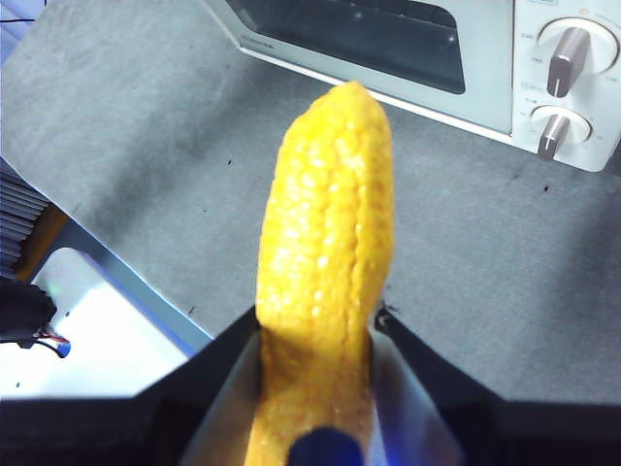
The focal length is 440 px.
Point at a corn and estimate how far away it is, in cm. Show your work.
Location: (325, 223)
Edge pixels: (258, 270), (384, 279)
Apparent span = √((384 − 258)² + (279 − 270)²) = 126 px
Real span ≈ 3.3 cm
Distance = focal length × real span / apparent span = 440 × 3.3 / 126 = 11.5 cm
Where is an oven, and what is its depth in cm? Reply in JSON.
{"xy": [389, 48], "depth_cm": 31.6}
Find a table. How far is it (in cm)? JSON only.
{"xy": [146, 126], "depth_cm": 53.9}
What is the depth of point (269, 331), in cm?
11.3
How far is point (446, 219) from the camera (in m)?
0.370
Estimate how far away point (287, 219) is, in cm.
10.8
